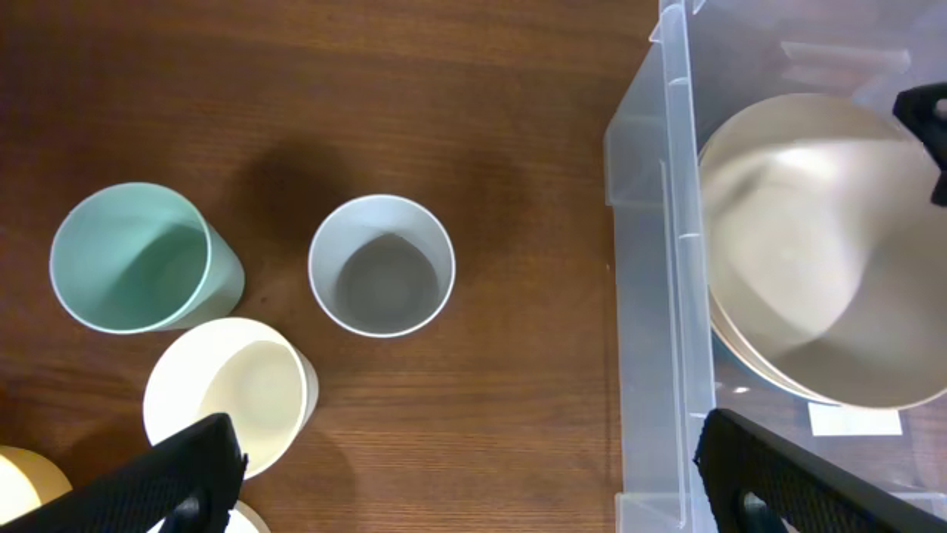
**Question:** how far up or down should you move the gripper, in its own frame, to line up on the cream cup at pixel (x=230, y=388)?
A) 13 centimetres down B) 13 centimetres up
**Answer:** A) 13 centimetres down

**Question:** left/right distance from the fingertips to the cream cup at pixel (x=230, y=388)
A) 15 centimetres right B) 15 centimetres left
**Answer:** B) 15 centimetres left

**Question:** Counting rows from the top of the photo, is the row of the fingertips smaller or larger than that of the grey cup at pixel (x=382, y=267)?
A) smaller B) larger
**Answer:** B) larger

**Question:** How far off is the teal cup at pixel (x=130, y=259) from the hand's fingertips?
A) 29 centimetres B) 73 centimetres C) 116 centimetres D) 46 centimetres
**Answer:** A) 29 centimetres

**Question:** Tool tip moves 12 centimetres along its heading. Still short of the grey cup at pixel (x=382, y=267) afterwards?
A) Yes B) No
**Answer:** A) Yes

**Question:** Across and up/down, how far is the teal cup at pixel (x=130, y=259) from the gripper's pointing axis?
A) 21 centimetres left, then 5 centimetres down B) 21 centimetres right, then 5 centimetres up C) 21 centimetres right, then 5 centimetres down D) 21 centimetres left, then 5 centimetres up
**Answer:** A) 21 centimetres left, then 5 centimetres down

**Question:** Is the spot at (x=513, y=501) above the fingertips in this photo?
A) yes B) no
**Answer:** B) no

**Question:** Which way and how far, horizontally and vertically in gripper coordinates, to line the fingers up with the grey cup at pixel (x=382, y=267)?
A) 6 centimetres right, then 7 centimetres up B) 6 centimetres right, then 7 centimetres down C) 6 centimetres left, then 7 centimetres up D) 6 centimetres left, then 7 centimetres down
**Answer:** D) 6 centimetres left, then 7 centimetres down

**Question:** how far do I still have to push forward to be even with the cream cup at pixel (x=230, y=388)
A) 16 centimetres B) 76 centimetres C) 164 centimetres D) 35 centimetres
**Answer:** A) 16 centimetres

